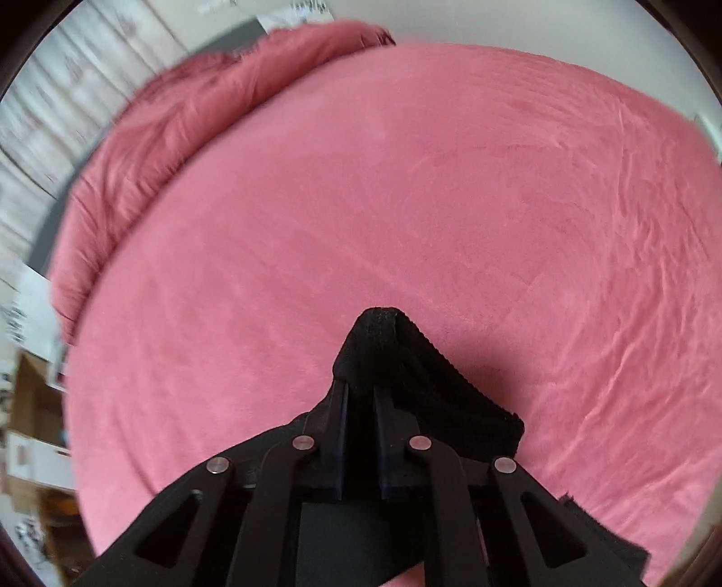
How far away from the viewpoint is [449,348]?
18.6 centimetres

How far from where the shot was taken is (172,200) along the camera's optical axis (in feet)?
1.72

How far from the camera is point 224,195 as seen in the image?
1.316 feet

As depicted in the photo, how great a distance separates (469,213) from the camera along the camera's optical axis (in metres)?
0.22

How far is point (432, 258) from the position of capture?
0.22 m

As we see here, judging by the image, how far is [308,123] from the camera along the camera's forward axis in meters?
0.42

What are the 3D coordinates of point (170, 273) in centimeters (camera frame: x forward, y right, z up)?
(36.5, -29.8, 6.6)

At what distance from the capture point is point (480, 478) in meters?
0.06

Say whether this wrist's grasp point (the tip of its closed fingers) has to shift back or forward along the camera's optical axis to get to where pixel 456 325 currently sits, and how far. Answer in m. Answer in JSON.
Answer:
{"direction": "forward", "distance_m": 0.061}

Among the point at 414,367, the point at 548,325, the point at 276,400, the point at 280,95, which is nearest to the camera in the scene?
the point at 414,367

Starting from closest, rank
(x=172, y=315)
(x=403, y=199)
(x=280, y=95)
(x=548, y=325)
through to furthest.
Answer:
(x=548, y=325) → (x=403, y=199) → (x=172, y=315) → (x=280, y=95)

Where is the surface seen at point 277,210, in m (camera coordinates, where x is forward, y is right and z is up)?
(0.318, -0.101, 0.130)

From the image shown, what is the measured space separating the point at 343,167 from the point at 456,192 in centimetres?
14.9

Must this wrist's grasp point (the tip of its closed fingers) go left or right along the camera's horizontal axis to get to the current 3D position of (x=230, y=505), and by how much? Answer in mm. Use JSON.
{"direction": "left", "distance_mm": 34}

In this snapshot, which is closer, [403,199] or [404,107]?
[403,199]

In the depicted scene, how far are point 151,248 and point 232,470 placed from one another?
589mm

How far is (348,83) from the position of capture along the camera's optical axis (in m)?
0.47

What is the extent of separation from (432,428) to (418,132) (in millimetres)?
343

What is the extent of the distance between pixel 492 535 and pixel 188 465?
28.1 cm

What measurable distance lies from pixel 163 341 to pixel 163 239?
0.26 m

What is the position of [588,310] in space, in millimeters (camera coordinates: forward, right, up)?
(158, 173, 3)

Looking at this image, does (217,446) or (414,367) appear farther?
(217,446)

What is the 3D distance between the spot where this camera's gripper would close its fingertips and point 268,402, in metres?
0.12

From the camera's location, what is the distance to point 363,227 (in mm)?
256

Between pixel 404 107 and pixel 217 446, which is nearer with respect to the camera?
pixel 217 446

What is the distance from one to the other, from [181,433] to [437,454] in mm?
280

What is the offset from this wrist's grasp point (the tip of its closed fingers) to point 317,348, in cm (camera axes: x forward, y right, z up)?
(9.0, -3.4, 1.0)
